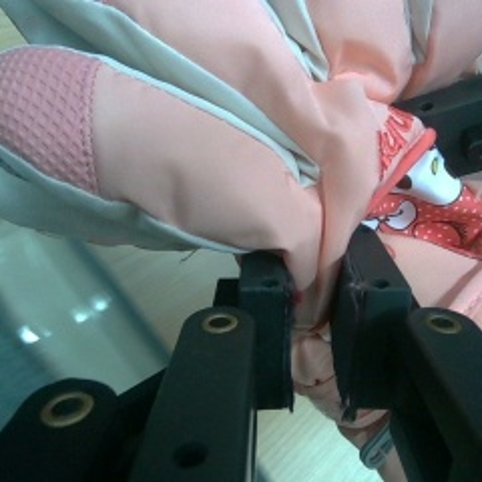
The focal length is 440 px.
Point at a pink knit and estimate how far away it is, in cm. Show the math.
Pixel: (35, 91)
Edge pixels: (35, 164), (37, 48)
Apparent span = √((37 - 35)² + (164 - 48)²) = 116 px
Actual span ≈ 1.8 cm
Depth = focal length · actual span / apparent span = 440 · 1.8 / 116 = 6.8 cm
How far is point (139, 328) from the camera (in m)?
0.275
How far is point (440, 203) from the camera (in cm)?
9.6
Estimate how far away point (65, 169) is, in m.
0.069
